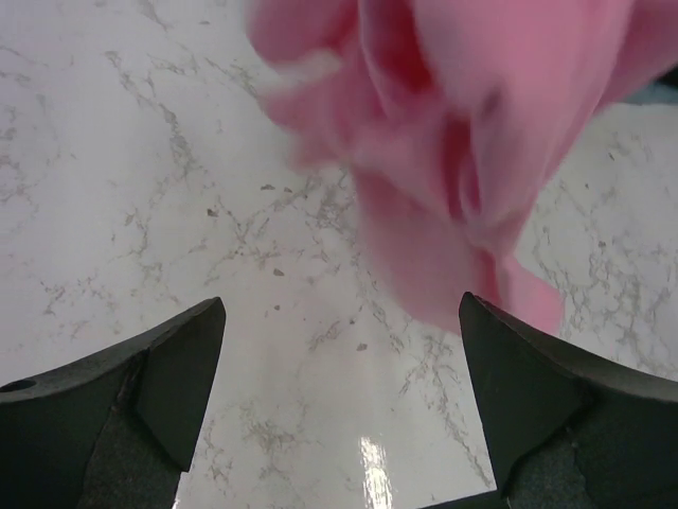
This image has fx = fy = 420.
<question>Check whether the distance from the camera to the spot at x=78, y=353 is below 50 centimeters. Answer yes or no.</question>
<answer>Yes.</answer>
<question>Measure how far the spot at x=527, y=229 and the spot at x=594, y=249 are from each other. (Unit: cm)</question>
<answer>9.4 centimeters.</answer>
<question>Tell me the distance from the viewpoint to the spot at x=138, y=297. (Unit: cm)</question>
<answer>35.2 centimeters.</answer>
